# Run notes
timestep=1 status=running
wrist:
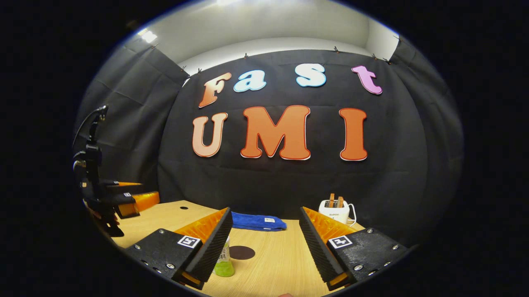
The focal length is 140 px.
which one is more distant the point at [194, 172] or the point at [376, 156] The point at [194, 172].
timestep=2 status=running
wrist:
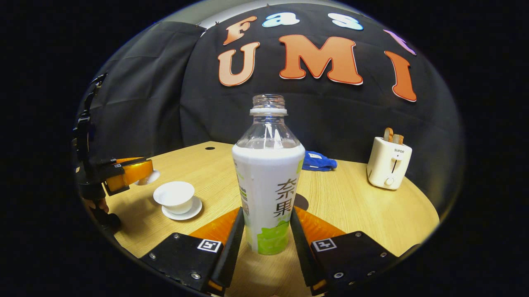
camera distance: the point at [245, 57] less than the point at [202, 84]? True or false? True.
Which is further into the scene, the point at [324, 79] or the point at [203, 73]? The point at [203, 73].
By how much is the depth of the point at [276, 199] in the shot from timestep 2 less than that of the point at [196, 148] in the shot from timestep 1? 66.3 centimeters.
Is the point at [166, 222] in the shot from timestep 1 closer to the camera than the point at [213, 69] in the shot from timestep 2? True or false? True.
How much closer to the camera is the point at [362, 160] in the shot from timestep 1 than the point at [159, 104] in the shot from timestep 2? 12.8 centimeters.
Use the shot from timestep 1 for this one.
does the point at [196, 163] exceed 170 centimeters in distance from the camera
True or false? False.
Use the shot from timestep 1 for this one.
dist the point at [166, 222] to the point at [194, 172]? 41.9 centimeters.
